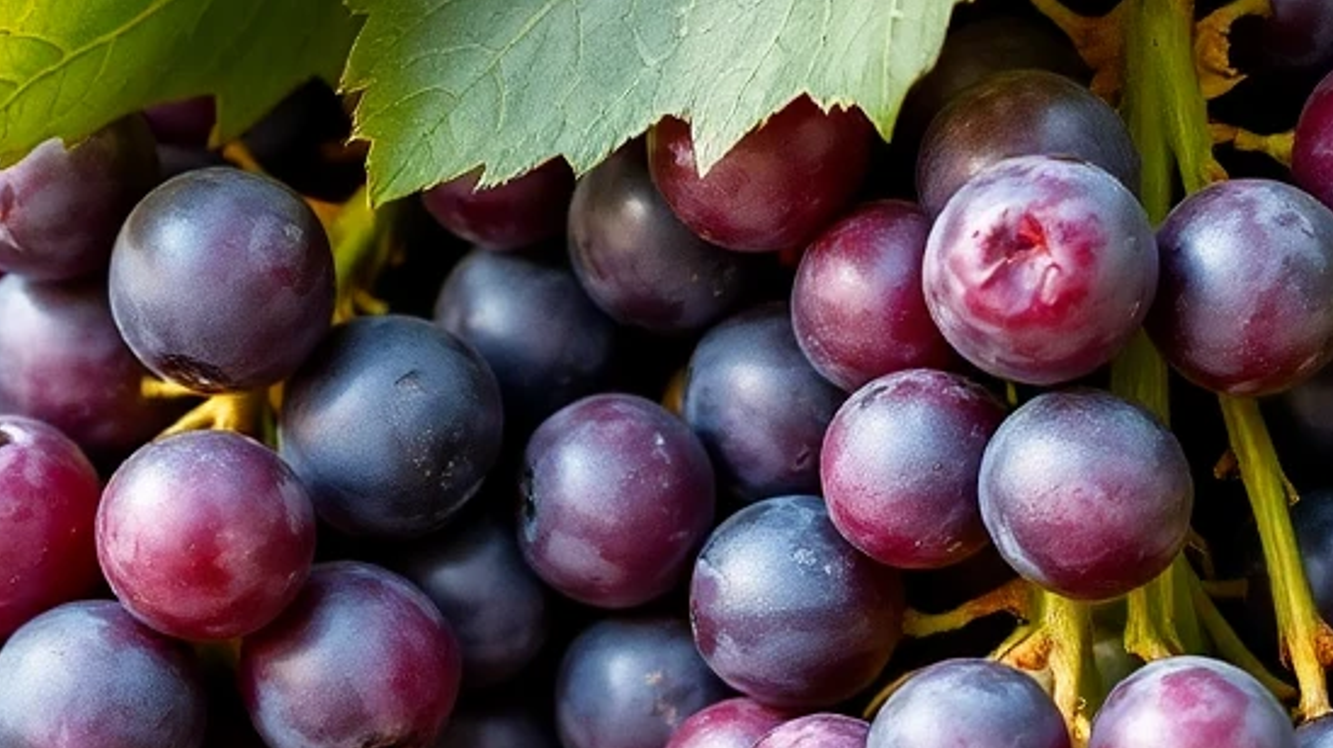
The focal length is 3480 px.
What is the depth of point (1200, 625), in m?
0.272
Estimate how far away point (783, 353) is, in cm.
28.1
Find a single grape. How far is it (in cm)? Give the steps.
Location: (1042, 268)
Opposite edges: (931, 304), (1147, 229)
Apparent size = sqrt((1147 - 931)^2 + (304 - 229)^2) = 229 px
Real size ≈ 1.7 cm
Distance = focal length * real size / apparent size = 3480 * 1.7 / 229 = 25.8 cm
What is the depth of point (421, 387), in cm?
27.8
